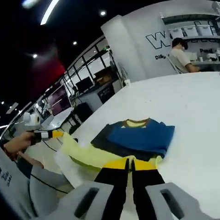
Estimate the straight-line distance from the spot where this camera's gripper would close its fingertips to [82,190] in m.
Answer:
0.09

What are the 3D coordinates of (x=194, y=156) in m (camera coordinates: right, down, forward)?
(0.152, 0.089, 0.112)

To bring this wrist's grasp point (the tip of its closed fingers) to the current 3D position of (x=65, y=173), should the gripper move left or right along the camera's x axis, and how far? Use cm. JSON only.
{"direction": "left", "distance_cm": 19.5}

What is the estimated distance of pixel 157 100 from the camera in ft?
0.83

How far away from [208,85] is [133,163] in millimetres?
318

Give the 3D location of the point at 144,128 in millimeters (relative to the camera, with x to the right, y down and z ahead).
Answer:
(78, 43, 210)

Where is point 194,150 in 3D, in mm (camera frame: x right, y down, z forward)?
(156, 78, 120)

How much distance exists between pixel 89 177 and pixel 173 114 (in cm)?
26.7

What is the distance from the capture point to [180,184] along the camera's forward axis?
95 mm

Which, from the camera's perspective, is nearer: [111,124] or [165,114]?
[165,114]

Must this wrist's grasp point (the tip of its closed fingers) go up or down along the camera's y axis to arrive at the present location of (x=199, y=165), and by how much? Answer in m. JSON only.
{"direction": "down", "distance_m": 0.041}

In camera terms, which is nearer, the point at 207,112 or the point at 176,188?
the point at 176,188

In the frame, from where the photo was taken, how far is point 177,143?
5.92 inches

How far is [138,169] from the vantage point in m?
0.08

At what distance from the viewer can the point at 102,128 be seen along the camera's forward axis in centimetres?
30.4

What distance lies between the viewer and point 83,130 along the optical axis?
0.36m

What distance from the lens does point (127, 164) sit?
0.09m

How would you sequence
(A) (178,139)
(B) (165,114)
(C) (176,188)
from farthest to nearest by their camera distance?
(B) (165,114), (A) (178,139), (C) (176,188)

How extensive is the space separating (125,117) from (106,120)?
0.07 meters

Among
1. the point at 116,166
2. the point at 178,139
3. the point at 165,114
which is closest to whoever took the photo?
the point at 116,166

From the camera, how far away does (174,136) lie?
16.4 cm

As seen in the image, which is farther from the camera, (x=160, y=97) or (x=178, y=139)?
(x=160, y=97)

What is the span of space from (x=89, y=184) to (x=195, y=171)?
0.18 m

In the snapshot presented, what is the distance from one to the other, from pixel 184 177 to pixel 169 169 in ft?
0.11

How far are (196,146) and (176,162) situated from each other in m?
0.05

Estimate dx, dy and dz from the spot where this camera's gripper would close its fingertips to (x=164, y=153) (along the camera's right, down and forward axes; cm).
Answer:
(6.2, 2.0, 2.0)

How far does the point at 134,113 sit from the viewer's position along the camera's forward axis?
270 millimetres
